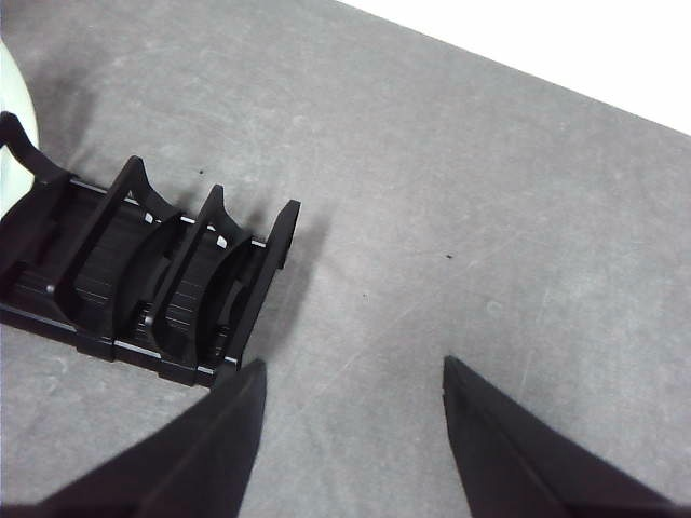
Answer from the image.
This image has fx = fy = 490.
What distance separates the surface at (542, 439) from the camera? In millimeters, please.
The depth is 81 millimeters.
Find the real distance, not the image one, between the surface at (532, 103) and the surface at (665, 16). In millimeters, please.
150 millimeters or so.
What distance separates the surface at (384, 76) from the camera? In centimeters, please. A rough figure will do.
About 52 centimeters.
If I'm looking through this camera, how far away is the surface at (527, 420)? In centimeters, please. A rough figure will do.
9 centimeters.
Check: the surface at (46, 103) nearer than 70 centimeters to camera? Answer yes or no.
yes
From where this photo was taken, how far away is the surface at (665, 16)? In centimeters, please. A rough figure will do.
The camera is 50 centimeters from the surface at (665, 16).
